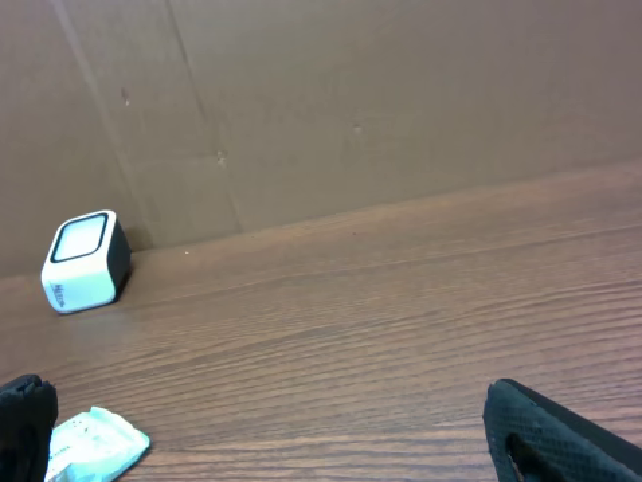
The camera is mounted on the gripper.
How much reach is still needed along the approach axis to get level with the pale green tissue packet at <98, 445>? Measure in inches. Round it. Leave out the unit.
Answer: 6
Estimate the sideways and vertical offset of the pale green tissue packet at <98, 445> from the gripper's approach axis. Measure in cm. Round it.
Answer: left: 13 and down: 20
